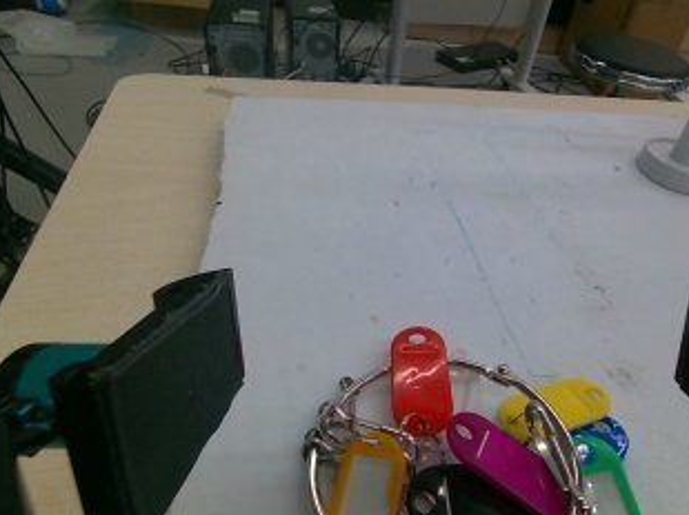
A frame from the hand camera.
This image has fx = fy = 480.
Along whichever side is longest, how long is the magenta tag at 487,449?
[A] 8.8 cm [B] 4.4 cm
B
